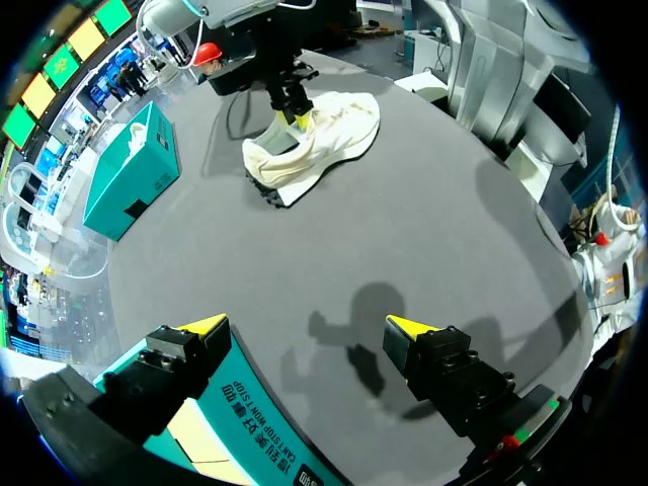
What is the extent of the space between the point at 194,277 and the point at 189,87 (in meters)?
4.169

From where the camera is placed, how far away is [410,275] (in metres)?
0.278

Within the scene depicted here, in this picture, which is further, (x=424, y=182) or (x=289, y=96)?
(x=424, y=182)

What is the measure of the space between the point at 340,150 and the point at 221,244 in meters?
0.258

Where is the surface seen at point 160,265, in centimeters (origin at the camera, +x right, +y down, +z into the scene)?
(-33.0, 4.9, 36.2)

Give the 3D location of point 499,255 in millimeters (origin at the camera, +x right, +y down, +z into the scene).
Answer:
(299, 22, 255)

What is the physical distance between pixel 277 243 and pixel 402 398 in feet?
0.981

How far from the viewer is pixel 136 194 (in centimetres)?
38.3

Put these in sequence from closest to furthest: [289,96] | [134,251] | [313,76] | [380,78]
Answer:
1. [313,76]
2. [289,96]
3. [134,251]
4. [380,78]

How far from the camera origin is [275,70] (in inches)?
7.31

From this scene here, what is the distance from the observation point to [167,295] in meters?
0.335

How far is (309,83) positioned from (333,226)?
45.6cm

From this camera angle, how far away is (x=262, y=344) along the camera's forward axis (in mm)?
280

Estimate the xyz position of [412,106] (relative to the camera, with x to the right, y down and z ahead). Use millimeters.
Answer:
(223, -316, 391)

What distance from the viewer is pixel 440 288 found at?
0.263m

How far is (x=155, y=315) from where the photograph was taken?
1.068 feet

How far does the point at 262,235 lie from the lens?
1.114 feet

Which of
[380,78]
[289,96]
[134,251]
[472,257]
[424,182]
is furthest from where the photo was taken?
[380,78]

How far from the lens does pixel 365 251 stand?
302mm

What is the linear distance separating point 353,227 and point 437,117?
34.3cm

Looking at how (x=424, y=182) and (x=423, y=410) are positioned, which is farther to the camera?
(x=424, y=182)

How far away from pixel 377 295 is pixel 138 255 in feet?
1.741

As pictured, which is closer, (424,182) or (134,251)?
(424,182)
